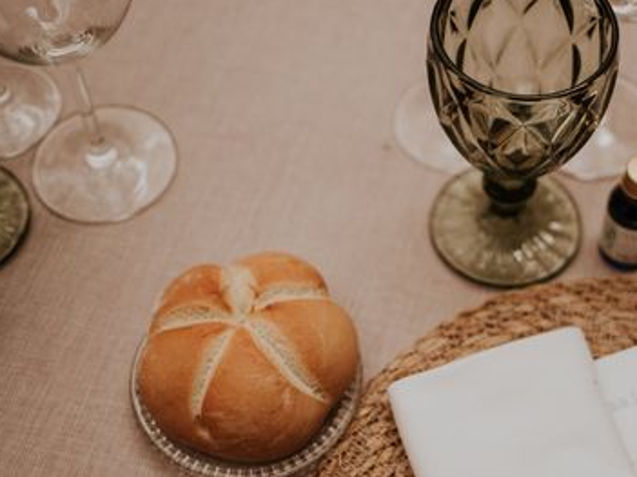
front-most of the wine glass base at (505, 233), the point at (478, 432)	point at (478, 432)
the green textured goblet at (514, 113) depth from viewpoint (inches)	23
camera depth of the small amber glass bottle at (634, 214) (inches)	26
camera-to-point at (71, 303) distance (inches)	27
direct distance the wine glass base at (505, 233)–the green textured goblet at (514, 113) (inches)	5
camera-to-point at (265, 185) distance (inches)	28
depth reading for the point at (207, 78) (inches)	30
